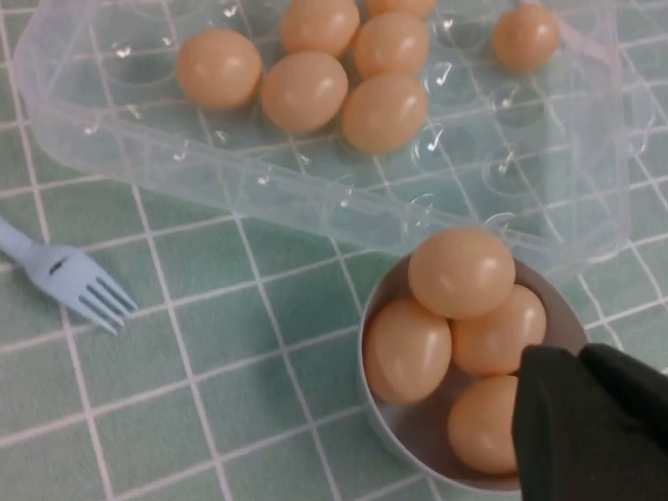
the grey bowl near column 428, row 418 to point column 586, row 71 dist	270 mm
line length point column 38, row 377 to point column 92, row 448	42 mm
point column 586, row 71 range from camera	434 mm
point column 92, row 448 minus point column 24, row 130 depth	-59 mm
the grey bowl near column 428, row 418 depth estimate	309 mm
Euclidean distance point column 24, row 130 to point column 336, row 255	181 mm
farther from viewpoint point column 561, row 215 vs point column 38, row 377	Point column 561, row 215
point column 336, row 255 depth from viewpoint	353 mm
